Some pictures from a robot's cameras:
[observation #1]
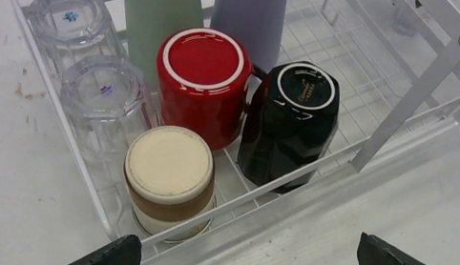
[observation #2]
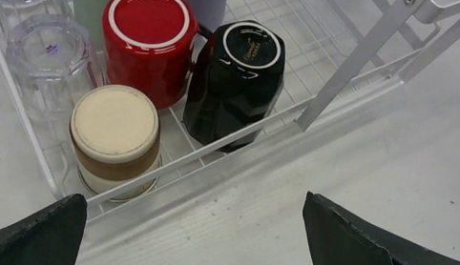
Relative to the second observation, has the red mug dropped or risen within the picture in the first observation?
Dropped
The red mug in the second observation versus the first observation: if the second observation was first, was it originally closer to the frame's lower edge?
No
